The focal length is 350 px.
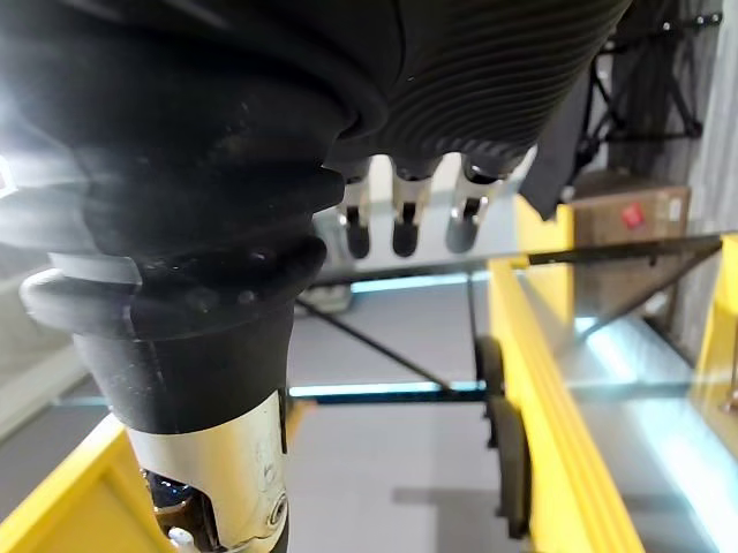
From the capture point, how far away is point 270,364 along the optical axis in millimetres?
73

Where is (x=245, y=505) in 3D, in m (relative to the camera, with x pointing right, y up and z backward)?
(-0.027, -0.050, -0.082)

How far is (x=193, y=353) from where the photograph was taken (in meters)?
0.061

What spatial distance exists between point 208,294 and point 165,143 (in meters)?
0.022

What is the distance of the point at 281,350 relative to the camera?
0.247ft

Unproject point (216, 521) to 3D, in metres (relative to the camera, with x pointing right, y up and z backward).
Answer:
(-0.033, -0.052, -0.079)

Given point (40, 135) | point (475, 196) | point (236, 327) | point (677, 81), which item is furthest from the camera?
point (677, 81)

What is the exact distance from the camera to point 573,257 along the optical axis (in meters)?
0.805

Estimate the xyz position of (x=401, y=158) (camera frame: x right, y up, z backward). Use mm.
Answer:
(13, 41, -106)

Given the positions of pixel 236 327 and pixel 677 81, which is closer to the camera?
pixel 236 327

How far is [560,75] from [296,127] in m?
0.056

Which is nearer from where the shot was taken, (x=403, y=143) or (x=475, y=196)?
(x=403, y=143)

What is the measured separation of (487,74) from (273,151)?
0.153ft

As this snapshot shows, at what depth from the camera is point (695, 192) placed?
965 mm

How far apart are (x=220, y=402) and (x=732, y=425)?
998 mm

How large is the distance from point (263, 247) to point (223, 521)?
65mm

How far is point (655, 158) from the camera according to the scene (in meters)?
1.117

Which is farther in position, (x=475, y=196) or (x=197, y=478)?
(x=475, y=196)

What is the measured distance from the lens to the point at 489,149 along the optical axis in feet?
0.309

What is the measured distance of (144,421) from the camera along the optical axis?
0.067m

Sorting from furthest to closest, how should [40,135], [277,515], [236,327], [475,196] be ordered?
[475,196] > [277,515] > [236,327] > [40,135]

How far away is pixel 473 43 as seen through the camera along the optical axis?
62 millimetres

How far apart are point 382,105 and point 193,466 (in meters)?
0.084
